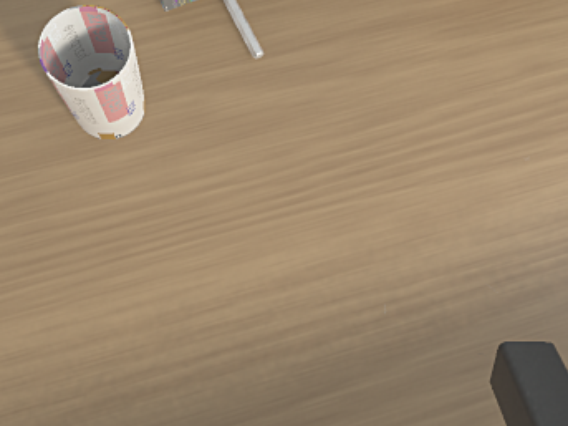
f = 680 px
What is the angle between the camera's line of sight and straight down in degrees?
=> 13
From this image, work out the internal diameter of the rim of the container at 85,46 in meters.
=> 0.05
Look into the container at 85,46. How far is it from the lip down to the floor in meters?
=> 0.08
